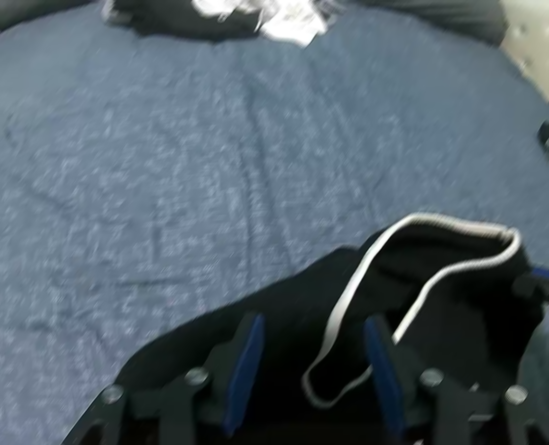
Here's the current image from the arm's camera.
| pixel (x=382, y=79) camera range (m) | 0.44 |
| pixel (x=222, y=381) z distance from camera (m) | 0.08 |
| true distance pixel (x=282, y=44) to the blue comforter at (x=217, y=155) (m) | 0.29 |
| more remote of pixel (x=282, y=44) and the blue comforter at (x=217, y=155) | pixel (x=282, y=44) |
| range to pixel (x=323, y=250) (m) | 0.27 |
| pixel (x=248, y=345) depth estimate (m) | 0.10 |
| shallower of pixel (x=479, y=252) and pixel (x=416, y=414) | pixel (x=416, y=414) |
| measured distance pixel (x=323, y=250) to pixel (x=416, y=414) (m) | 0.21 |
